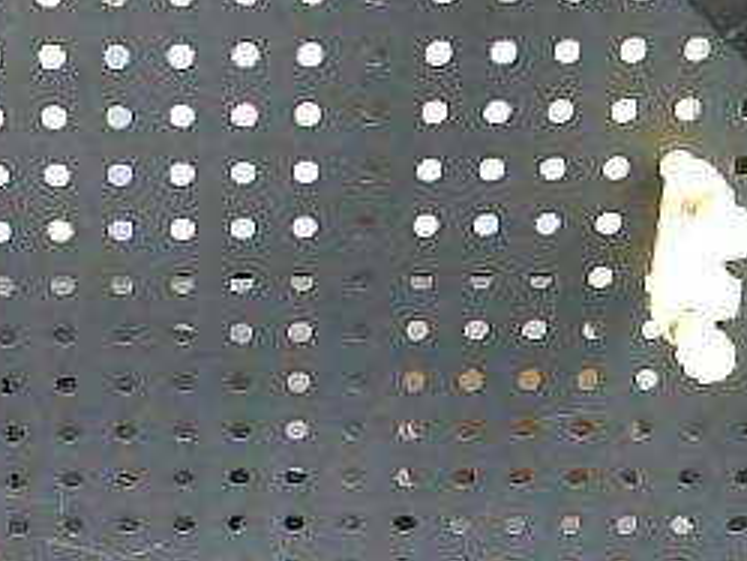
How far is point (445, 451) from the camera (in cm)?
41.2
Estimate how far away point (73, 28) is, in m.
0.357
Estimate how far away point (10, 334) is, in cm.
39.5
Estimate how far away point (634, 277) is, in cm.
38.9
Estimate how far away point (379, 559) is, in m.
0.429
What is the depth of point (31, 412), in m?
0.406
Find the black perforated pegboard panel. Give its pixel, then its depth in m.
(85, 301), 0.392 m
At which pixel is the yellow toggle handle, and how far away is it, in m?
(709, 226), 0.344 m
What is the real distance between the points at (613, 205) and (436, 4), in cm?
7.3
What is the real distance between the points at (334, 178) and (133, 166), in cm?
5.1
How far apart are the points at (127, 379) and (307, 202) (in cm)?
7.1
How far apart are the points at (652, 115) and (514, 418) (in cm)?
9.2
